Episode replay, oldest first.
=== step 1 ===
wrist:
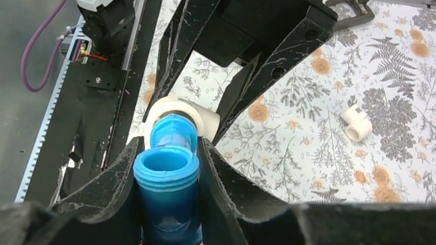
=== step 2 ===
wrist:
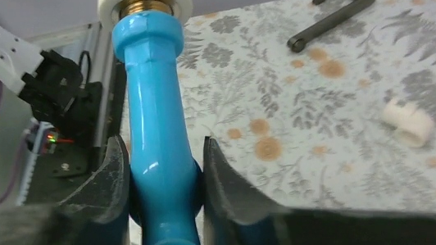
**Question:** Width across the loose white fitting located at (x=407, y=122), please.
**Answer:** 0.043m

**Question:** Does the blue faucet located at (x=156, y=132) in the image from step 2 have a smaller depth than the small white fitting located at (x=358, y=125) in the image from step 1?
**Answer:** Yes

